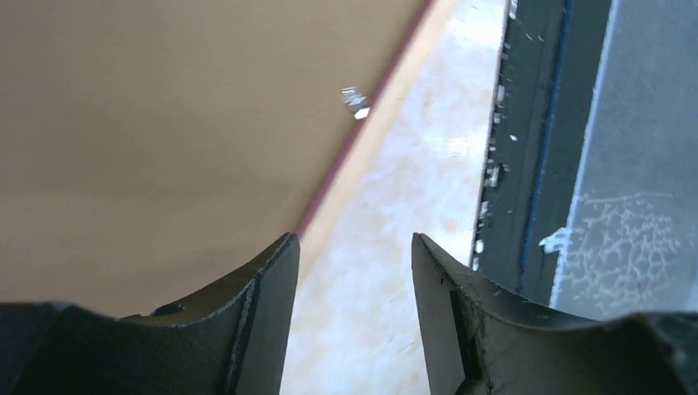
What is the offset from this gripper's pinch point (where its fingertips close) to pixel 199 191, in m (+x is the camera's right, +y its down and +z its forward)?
(-0.084, -0.023, 0.042)

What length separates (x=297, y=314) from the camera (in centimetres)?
23.7

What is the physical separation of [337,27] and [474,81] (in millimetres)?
114

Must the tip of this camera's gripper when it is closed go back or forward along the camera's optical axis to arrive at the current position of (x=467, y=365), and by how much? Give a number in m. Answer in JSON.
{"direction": "back", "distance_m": 0.073}

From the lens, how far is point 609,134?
346 millimetres

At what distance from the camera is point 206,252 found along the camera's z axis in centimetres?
20.0

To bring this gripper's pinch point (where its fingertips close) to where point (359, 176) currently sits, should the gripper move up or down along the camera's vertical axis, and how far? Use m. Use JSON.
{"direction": "up", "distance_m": 0.033}

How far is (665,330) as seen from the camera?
0.106 feet

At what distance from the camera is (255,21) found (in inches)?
7.29

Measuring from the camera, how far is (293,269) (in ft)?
0.439

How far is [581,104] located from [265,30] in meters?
0.280

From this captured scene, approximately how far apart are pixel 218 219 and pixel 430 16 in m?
0.184

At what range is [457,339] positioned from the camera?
0.083 meters

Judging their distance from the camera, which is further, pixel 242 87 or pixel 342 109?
pixel 342 109

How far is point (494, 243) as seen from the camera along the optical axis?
1.021ft

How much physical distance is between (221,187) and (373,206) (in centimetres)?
10.0

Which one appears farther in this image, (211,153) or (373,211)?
(373,211)

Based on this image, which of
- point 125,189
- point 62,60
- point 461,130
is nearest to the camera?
point 62,60

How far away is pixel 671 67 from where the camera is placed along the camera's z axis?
14.54 inches

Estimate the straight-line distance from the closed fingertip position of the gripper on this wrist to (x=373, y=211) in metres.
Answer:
0.098

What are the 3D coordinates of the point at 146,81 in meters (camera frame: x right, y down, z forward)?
(-0.100, -0.056, 0.169)

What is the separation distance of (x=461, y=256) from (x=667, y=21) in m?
0.317

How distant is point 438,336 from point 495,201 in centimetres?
22.3

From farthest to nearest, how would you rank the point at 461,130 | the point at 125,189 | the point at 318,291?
1. the point at 461,130
2. the point at 318,291
3. the point at 125,189

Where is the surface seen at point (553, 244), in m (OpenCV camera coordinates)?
(0.193, 0.046, 0.344)

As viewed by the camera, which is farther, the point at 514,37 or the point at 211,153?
the point at 514,37

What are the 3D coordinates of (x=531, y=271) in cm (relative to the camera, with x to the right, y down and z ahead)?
(16.8, 7.1, 33.7)
